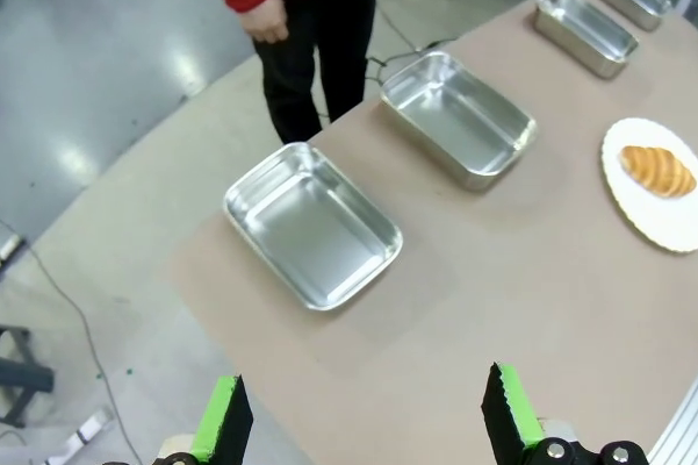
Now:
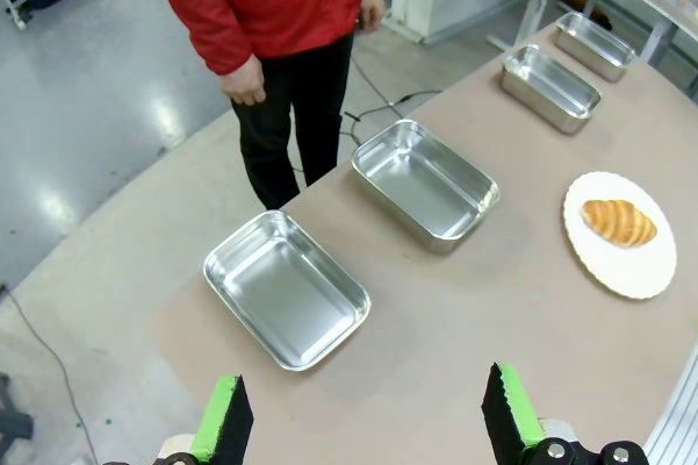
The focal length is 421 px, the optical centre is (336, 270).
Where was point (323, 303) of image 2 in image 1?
[351, 241]
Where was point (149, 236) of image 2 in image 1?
[170, 184]
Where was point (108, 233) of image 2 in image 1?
[129, 182]
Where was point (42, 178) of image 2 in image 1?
[61, 131]
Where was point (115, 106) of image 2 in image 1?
[134, 56]
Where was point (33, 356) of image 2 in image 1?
[53, 308]
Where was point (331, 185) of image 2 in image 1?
[360, 118]
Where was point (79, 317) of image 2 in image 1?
[100, 268]
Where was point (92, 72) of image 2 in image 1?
[110, 24]
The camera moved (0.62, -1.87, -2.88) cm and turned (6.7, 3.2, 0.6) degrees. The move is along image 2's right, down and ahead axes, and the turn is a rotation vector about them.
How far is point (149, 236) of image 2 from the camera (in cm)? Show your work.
Same point in image 1: (170, 184)
Lens distortion: too large to triangulate
Estimated depth ≈ 164.2 cm
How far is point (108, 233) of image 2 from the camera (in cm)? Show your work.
Same point in image 1: (129, 182)
Lens distortion: too large to triangulate
Estimated depth ≈ 165.3 cm
